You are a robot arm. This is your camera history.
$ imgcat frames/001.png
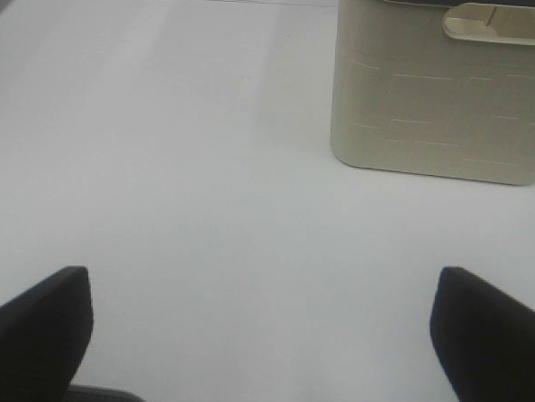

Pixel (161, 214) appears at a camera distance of 428mm.
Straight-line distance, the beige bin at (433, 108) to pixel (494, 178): 113mm.
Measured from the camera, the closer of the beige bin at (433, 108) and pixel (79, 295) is pixel (79, 295).
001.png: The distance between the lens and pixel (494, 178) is 443mm.
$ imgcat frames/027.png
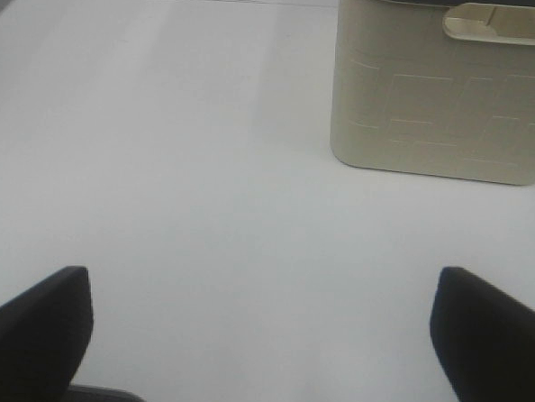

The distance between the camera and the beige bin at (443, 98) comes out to 374mm.
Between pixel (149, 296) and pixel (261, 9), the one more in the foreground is pixel (149, 296).
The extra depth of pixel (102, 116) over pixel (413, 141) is 94mm.
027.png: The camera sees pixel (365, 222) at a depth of 423mm.
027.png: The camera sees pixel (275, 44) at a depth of 607mm.
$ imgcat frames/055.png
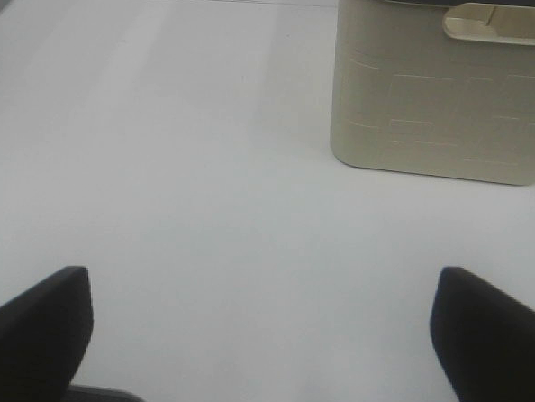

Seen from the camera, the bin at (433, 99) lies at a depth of 376mm.
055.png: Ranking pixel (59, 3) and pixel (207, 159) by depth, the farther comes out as pixel (59, 3).
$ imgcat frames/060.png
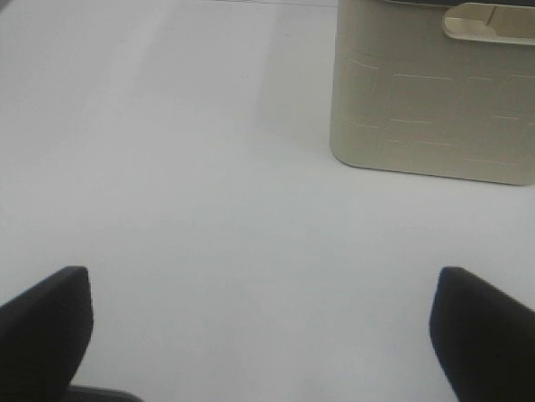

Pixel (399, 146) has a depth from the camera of 428mm.
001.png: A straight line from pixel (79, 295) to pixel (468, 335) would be 93mm long.
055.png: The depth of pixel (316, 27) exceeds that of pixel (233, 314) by 265mm.
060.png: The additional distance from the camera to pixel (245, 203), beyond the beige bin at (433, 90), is 67mm.
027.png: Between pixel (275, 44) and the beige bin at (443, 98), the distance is 297mm.
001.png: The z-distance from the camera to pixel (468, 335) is 106mm.
